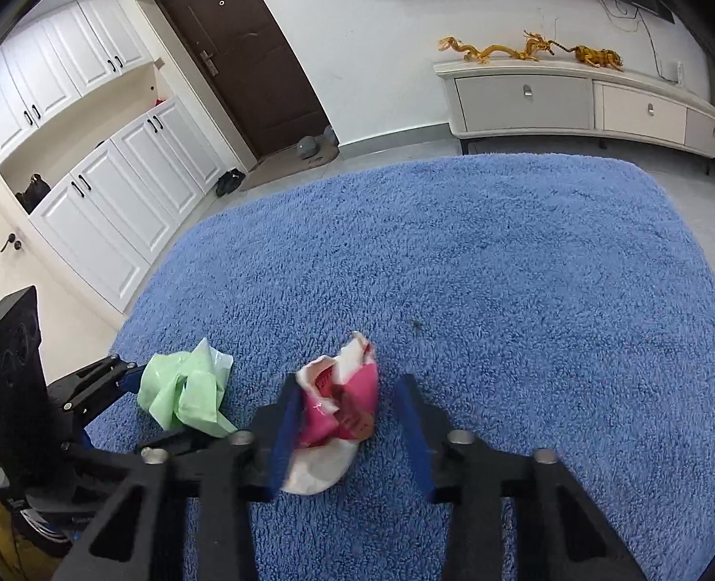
The spot at <559, 432> is at a depth of 0.084 metres.
Of the spot at <233, 121> and the spot at <367, 97>, the one farther from the camera is the spot at <233, 121>.
In this photo, of the spot at <270, 151> and the spot at <472, 529>, the one closer to the camera is the spot at <472, 529>.
In camera coordinates, the spot at <422, 410> has a depth of 0.090 metres.
The spot at <162, 320> has a depth from the camera of 0.249 metres.
Straight-line distance, the spot at <559, 432> to the spot at <270, 151>: 2.518 metres.
